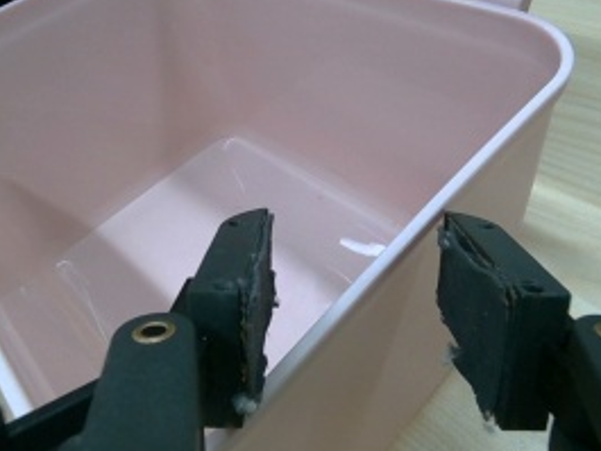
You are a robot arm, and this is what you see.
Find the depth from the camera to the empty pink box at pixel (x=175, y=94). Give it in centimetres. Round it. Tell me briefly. It's 29 cm away.
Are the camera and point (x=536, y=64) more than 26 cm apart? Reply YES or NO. NO
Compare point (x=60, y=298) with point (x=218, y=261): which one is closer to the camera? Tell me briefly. point (x=218, y=261)
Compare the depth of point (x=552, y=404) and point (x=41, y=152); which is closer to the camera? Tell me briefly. Point (x=552, y=404), I think.
